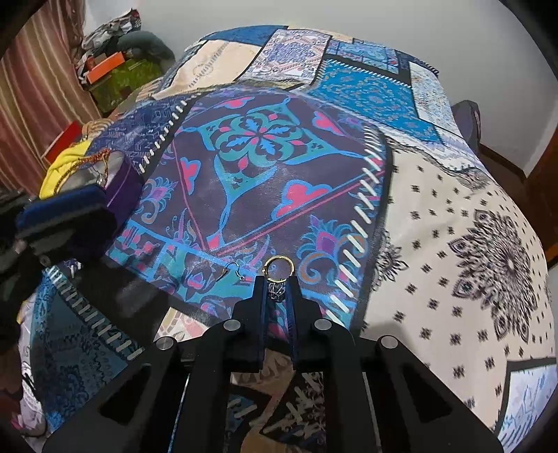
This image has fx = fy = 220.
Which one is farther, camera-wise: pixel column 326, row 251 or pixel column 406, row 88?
pixel column 406, row 88
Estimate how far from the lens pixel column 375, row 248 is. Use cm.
12.8 cm
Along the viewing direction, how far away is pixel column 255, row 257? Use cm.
13.6 cm
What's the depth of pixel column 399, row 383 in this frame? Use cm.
4.3 cm
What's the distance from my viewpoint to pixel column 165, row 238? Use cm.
14.4 cm
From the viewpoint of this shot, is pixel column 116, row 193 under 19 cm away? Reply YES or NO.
YES
